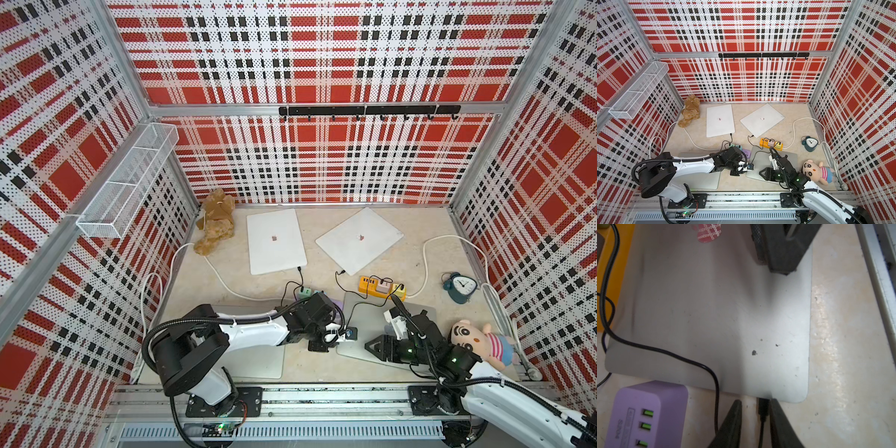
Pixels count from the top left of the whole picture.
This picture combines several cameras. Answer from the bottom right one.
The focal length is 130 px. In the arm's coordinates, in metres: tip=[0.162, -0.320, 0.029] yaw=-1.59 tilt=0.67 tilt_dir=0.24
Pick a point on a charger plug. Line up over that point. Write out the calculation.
Charger plug: pixel (764, 407)
Where the gripper would land: (756, 400)
Error right in the image ≈ 0.005 m
Error up in the image ≈ -0.005 m
Image right, in the arm's axes = (cos(yaw), sin(yaw)) = (cos(-1.59), sin(-1.59)) = (-0.019, -1.000)
Image up, in the arm's axes = (-sin(yaw), cos(yaw)) = (1.000, -0.019)
Move = error right × image right + error up × image up = 0.005 × (-0.019, -1.000) + (-0.005) × (1.000, -0.019) = (-0.005, -0.005) m
New position = tip + move = (0.162, -0.320) + (-0.005, -0.005) = (0.157, -0.325) m
Distance to move = √((-0.005)² + (-0.005)²) = 0.007 m
Lined up already (within 0.02 m)? 0.007 < 0.02, so yes
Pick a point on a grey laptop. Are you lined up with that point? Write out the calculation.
Grey laptop: pixel (709, 311)
Where the gripper would land: (756, 400)
Error right in the image ≈ -0.044 m
Error up in the image ≈ 0.075 m
Image right, in the arm's axes = (cos(yaw), sin(yaw)) = (cos(-1.59), sin(-1.59)) = (-0.019, -1.000)
Image up, in the arm's axes = (-sin(yaw), cos(yaw)) = (1.000, -0.019)
Move = error right × image right + error up × image up = -0.044 × (-0.019, -1.000) + 0.075 × (1.000, -0.019) = (0.076, 0.043) m
New position = tip + move = (0.162, -0.320) + (0.076, 0.043) = (0.238, -0.277) m
Distance to move = √(0.076² + 0.043²) = 0.087 m
Lined up (within 0.02 m)? 0.087 ≥ 0.02, so no
